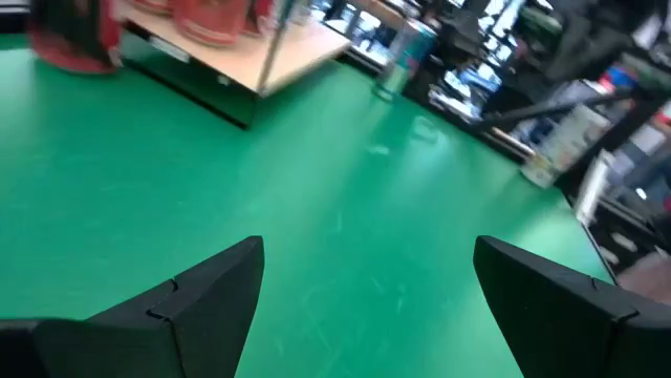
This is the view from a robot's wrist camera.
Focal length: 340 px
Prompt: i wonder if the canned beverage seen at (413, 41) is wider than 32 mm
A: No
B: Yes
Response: B

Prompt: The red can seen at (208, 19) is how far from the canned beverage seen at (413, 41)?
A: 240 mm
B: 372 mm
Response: B

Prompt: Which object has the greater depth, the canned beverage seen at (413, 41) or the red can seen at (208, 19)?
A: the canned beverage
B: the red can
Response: A

